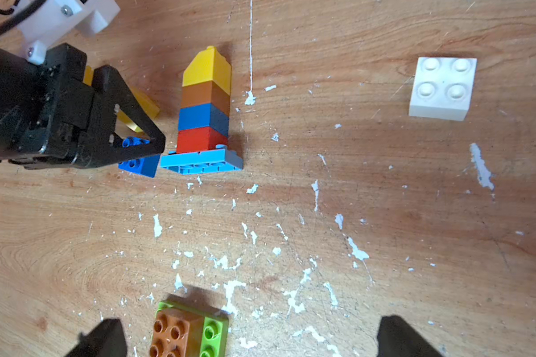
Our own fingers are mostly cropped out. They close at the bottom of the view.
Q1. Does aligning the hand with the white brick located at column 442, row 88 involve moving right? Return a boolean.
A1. True

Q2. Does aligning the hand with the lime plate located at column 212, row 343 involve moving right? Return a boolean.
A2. False

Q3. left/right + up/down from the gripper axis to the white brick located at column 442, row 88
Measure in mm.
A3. Right by 119 millimetres, up by 43 millimetres

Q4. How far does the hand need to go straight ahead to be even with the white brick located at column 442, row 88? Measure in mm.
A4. 126 millimetres

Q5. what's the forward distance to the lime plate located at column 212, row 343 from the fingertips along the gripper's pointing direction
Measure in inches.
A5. 3.2 inches

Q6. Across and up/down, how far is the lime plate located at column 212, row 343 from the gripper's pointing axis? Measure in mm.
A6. Left by 30 millimetres, down by 126 millimetres

